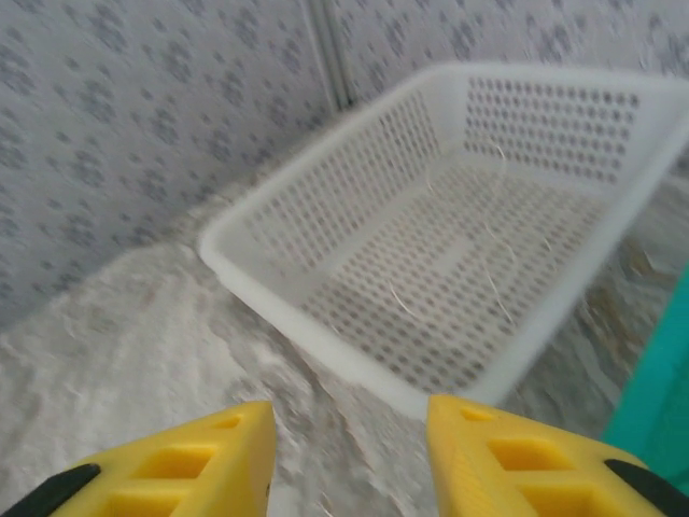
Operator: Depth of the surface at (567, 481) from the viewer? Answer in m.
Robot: 0.059 m
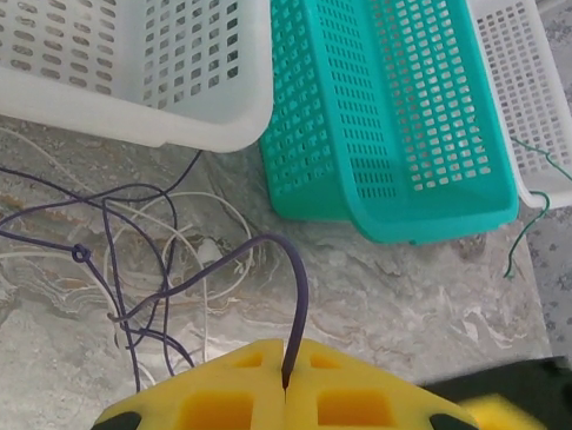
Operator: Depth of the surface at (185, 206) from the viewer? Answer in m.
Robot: 0.315 m
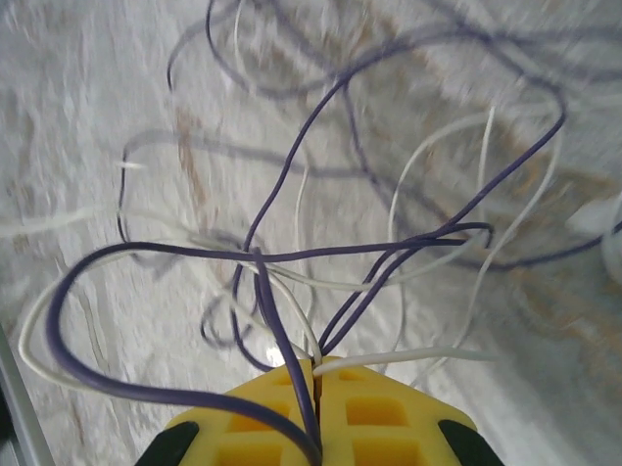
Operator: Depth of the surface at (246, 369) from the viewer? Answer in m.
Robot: 0.184 m
